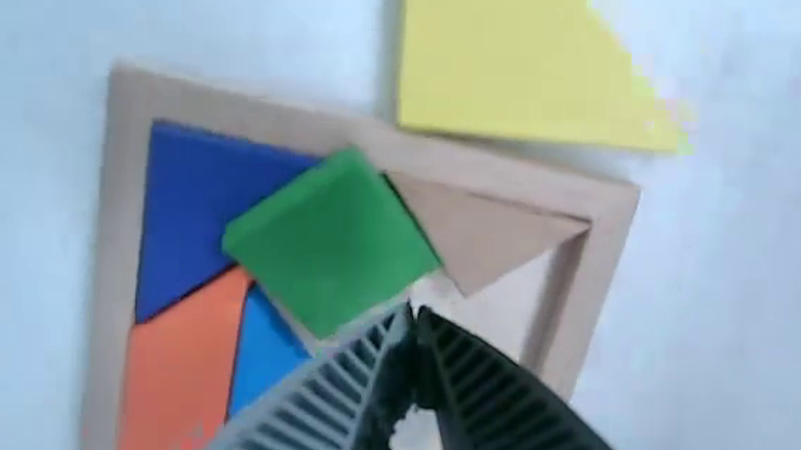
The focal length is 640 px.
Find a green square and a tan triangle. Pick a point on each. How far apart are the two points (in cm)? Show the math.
Green square: at (333, 246), depth ≈ 14.1 cm
Tan triangle: at (484, 239), depth ≈ 14.5 cm
Difference in the image plane ≈ 3.3 cm
Depth difference = 14.5 − 14.1 = 0.4 cm
Straight-line distance = √(difference in the image plane² + depth difference²) = √(3.3² + 0.4²) = 3.3 cm
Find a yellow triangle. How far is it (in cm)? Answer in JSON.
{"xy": [509, 55], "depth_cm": 13.4}
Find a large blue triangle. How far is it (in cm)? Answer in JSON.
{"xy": [208, 177], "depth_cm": 13.9}
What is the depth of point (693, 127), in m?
0.15
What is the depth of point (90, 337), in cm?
15.1
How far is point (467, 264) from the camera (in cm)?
14.7
